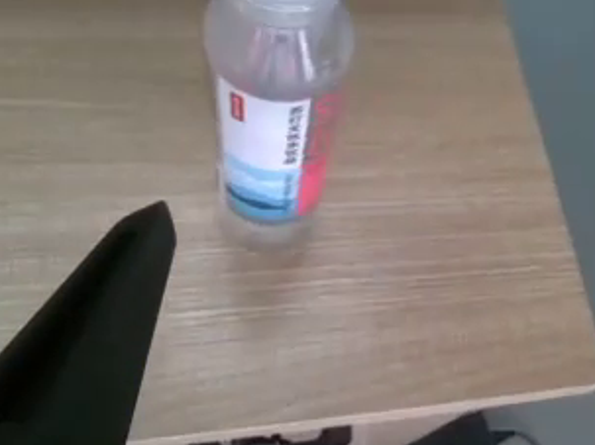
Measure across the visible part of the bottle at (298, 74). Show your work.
True size: about 4.9 cm
Opposite edges: (215, 74), (344, 74)
Size in the image = 344 - 215 = 129 px
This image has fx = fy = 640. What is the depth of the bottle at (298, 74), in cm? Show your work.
Depth = focal length * true size / size in the image = 640 * 4.9 / 129 = 24.3 cm
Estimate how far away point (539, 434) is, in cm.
112.8
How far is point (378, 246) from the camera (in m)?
0.39
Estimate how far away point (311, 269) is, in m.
0.38
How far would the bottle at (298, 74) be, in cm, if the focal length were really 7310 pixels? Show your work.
Depth = focal length * true size / size in the image = 7310 * 4.9 / 129 = 277.7 cm
